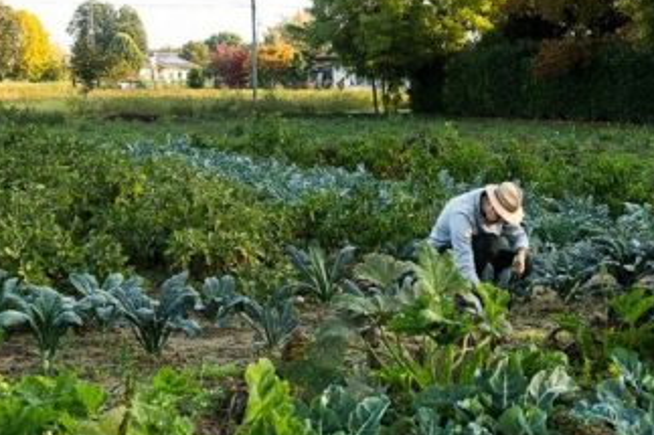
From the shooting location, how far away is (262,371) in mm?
3536

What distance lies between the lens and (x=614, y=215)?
33.7 feet

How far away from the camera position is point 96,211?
31.5 feet

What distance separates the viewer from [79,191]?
10526mm

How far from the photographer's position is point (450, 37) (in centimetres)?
4061

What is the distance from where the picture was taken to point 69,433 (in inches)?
126

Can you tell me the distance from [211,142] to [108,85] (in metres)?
44.7

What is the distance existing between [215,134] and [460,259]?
17.0 meters

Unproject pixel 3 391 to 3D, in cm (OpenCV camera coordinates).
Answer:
(-112, 60, 366)

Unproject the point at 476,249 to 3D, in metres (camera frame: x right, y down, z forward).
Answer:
(1.01, 0.22, 7.20)

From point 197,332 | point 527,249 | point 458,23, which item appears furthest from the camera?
point 458,23

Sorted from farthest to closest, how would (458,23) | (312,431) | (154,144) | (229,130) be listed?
(458,23)
(229,130)
(154,144)
(312,431)

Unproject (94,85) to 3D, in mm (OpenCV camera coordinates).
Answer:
(-13413, -7581, 60412)

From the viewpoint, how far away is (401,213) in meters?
9.08

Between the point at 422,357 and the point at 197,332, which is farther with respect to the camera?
the point at 197,332

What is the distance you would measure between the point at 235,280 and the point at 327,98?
37820 mm

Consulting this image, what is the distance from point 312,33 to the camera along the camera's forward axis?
43.5 m

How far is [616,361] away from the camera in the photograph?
168 inches

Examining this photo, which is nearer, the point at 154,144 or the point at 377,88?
the point at 154,144

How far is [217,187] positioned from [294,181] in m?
1.99

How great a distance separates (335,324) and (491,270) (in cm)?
251

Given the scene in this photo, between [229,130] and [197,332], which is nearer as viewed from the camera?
[197,332]

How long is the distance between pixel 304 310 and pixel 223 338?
2.85 feet
